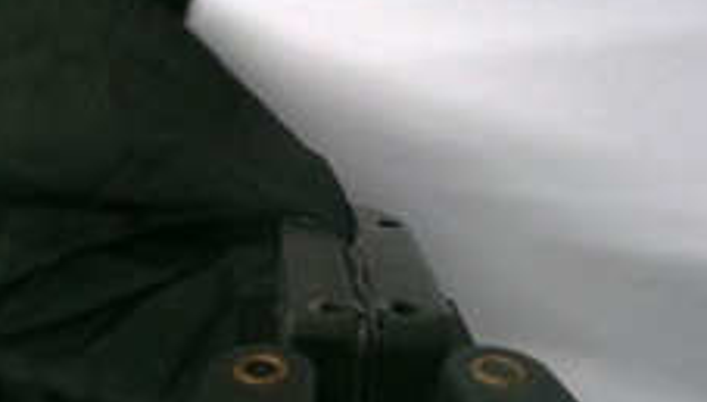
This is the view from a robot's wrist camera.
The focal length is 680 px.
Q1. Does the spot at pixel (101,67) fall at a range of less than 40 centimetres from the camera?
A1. yes

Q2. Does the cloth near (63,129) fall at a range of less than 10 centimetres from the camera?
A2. no

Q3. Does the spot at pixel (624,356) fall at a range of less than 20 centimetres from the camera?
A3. yes

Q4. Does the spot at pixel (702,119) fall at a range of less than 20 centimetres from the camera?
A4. yes

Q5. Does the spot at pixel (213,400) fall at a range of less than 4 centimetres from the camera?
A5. no

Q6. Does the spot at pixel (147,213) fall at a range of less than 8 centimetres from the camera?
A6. no

